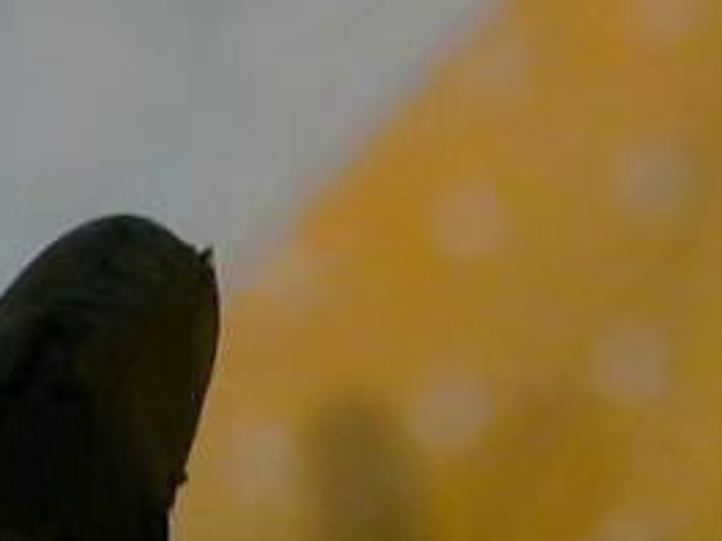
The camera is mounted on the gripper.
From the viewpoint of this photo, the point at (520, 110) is 6.3 inches away.
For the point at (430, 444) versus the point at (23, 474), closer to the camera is the point at (23, 474).
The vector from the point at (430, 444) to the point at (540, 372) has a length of 0.7 inches.
